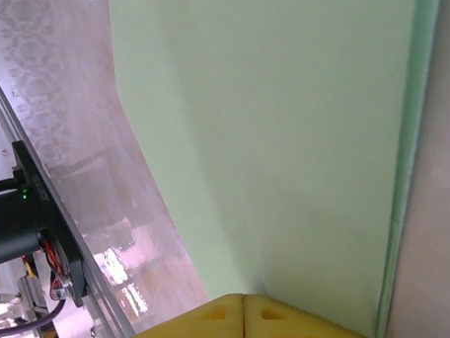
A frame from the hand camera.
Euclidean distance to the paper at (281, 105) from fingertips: 0.05 m
